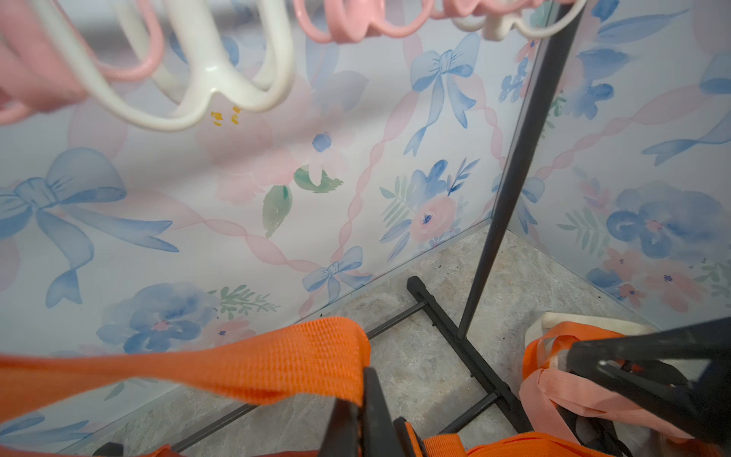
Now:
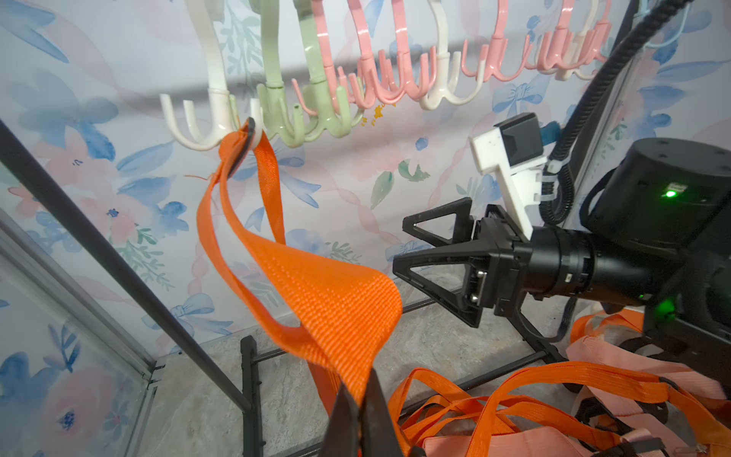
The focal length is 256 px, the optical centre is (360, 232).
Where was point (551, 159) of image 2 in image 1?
moved
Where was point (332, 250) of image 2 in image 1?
[221, 298]
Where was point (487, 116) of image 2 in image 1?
[406, 98]
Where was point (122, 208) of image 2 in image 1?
out of view
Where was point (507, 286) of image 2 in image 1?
moved
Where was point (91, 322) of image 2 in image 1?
out of view
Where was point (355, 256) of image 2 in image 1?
[260, 297]
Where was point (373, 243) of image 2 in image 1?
[282, 276]
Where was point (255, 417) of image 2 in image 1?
out of view
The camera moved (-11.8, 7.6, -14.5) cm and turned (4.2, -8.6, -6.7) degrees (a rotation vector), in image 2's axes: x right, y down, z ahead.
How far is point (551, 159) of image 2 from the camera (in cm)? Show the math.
Same point in image 1: it moved, so can't triangulate
Depth ≈ 19.6 cm
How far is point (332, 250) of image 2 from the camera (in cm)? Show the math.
Same point in image 1: (221, 298)
Lens distortion: small
Without the rotation = (221, 298) rotated by (-4.2, 8.6, 6.7) degrees = (258, 299)
Parallax in x = 258 - 332 = -74 px
Pixels from centre = 258 - 360 = -102 px
Depth = (focal length · move right - pixels from centre · move ahead) / parallax = (256 · (-11.8) - (-102) · (-14.5)) / (-74) = (-3020.8 - 1479) / (-74) = -4499.8 / (-74) = 60.8 cm
